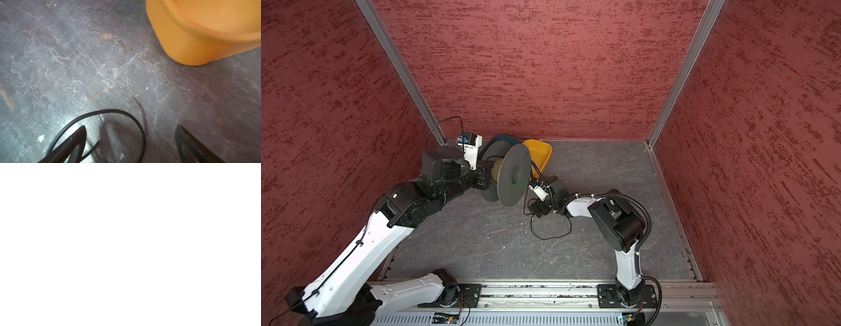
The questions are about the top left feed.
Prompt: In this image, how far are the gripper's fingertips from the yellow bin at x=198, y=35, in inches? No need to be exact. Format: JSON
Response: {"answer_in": 4}

